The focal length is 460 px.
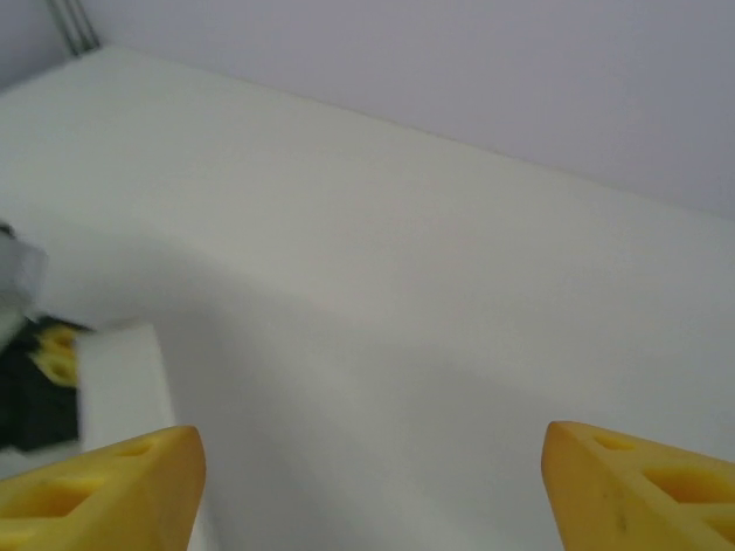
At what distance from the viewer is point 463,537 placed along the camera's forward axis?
0.907 feet

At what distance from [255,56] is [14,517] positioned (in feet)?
2.11

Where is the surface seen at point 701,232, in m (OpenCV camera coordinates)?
(0.346, -0.045, 0.468)

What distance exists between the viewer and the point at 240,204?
47.4 cm

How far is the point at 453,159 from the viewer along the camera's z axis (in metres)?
0.54

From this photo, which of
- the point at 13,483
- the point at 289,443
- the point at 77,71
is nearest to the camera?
the point at 13,483

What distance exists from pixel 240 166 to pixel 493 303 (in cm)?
31.7

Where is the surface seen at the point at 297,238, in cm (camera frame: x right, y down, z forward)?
(-6.8, -3.6, 44.3)

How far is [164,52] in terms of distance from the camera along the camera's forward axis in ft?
2.22

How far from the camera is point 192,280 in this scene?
1.324 ft

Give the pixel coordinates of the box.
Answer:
[125,372]

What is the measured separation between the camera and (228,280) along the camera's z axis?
1.329ft

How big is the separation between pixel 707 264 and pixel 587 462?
0.47 m

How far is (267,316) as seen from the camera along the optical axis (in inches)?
15.01

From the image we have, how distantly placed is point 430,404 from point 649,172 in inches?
13.97

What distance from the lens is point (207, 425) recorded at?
1.042 ft

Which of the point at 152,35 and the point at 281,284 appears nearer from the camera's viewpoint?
the point at 281,284

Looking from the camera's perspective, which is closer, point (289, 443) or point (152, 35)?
point (289, 443)
